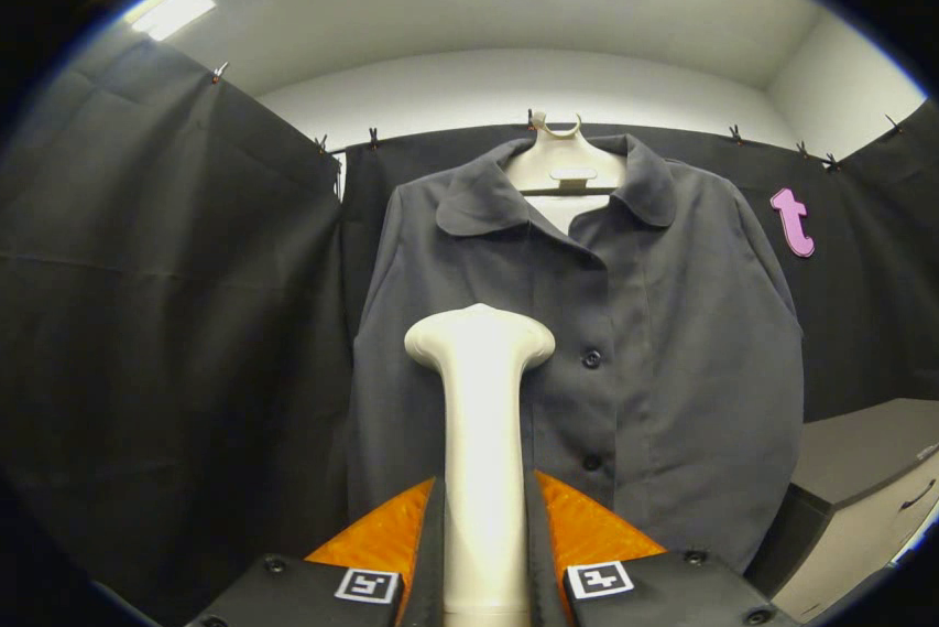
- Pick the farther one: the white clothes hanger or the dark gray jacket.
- the white clothes hanger
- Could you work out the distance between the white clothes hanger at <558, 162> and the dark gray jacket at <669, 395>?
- 0.306 meters
